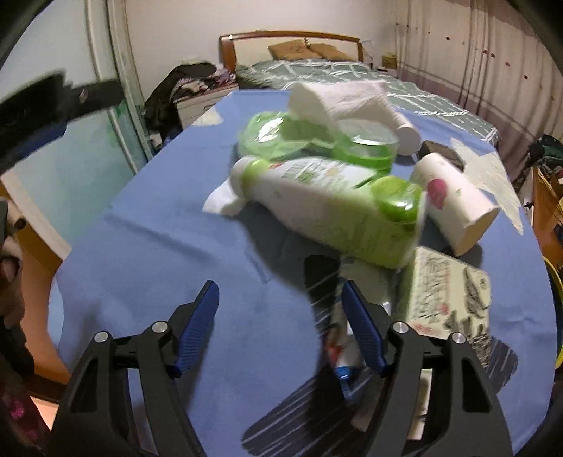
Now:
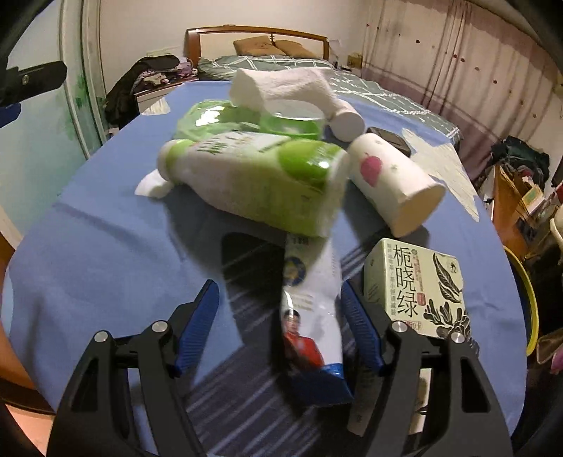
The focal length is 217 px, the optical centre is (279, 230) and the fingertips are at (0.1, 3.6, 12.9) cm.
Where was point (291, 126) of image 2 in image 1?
[366, 151]
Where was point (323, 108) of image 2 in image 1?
[386, 125]
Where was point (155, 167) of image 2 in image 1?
[221, 183]
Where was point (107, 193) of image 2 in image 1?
[171, 208]
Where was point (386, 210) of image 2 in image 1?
[450, 233]
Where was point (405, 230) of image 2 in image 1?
[464, 250]
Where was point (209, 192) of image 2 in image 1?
[295, 219]
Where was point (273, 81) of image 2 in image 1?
[335, 97]
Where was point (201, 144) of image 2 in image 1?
[284, 170]
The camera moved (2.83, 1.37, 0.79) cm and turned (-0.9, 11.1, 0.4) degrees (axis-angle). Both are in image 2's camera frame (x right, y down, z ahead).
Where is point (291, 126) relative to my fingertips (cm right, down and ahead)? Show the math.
Same point in image 1: (366, 151)
Lens distortion: too large to triangulate
Depth ≈ 14.4 cm
Right of the camera ≈ 0.9 cm
Down from the camera ≈ -7.5 cm
From the fingertips = (right, down, depth) − fingertips = (0.9, -7.5, 14.4) − (0.1, 3.6, 12.9) = (0.8, -11.1, 1.5) cm
Is that point where the fingertips would close? no
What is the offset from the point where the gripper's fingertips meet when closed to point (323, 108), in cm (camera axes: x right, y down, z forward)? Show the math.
Same point in image 1: (386, 125)
Lens distortion: too large to triangulate
Depth ≈ 20.6 cm
Right of the camera ≈ 4.9 cm
Down from the camera ≈ -13.3 cm
From the fingertips = (right, down, depth) − fingertips = (4.9, -13.3, 20.6) − (0.1, 3.6, 12.9) = (4.8, -16.9, 7.7) cm
Is that point where the fingertips would close? no
